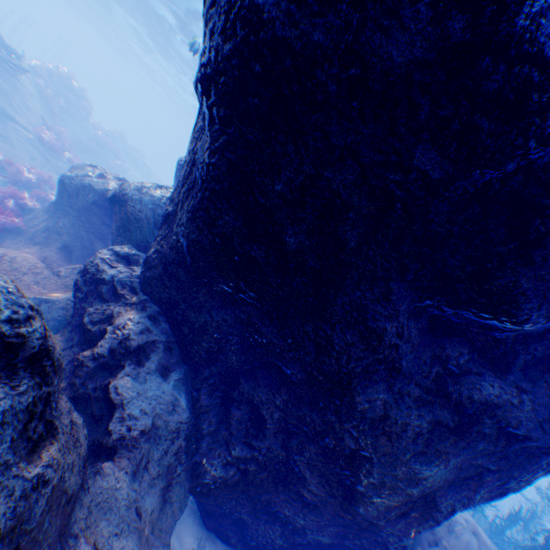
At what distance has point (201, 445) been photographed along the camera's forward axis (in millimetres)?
3807

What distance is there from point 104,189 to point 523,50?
347 inches

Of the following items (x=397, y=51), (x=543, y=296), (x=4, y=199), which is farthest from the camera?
(x=4, y=199)

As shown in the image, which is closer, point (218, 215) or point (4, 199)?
point (218, 215)

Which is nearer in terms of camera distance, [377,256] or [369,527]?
[377,256]

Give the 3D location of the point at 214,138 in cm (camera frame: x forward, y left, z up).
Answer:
(254, 56, 126)

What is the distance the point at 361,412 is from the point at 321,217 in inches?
80.8

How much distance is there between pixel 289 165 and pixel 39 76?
2726cm

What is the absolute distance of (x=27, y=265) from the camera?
5.63m

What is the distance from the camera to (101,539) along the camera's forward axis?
87.6 inches

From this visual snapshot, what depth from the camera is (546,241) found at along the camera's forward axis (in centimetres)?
201

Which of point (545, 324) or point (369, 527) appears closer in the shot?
point (545, 324)

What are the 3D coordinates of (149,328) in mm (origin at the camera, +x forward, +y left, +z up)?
(3775, 1717, -737)

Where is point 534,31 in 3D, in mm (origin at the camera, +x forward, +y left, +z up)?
(1571, -1485, 1392)

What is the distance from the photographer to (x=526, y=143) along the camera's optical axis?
1.80m

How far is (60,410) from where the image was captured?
219 centimetres

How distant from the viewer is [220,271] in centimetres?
324

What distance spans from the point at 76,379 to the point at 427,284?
13.0 feet

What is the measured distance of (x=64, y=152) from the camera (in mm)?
16688

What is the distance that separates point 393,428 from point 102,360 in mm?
3393

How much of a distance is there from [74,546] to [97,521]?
30cm

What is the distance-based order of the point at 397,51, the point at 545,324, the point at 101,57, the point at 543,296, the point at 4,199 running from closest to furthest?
1. the point at 397,51
2. the point at 543,296
3. the point at 545,324
4. the point at 4,199
5. the point at 101,57

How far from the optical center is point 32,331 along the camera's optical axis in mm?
1795
